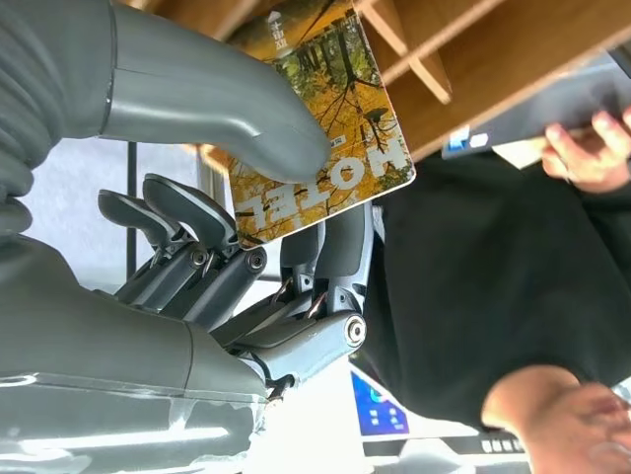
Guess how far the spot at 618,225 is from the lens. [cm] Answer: 62.5 centimetres
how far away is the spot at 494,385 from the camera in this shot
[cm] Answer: 59.2 centimetres
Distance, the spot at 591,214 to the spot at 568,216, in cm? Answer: 4.8 centimetres
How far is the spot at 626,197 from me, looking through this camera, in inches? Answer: 24.7 inches
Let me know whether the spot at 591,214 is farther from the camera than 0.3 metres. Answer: Yes
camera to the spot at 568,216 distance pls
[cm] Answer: 62.9 centimetres
